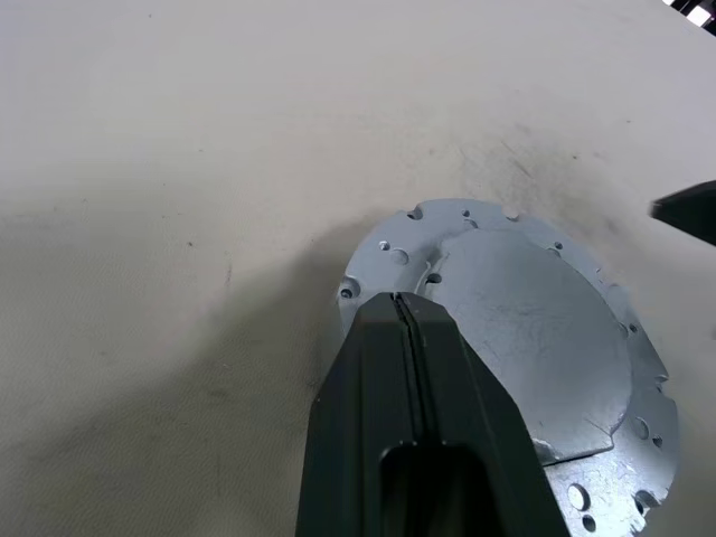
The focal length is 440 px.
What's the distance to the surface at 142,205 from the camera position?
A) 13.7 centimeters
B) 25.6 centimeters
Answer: A
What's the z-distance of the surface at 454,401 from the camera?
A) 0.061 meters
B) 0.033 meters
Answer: A
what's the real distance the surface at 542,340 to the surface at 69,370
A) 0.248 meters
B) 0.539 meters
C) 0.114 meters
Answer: C
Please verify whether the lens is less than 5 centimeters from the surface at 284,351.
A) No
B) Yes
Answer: A
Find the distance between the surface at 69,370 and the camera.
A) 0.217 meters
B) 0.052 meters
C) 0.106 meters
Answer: C
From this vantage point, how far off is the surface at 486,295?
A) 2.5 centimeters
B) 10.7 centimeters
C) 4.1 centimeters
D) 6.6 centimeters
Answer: B
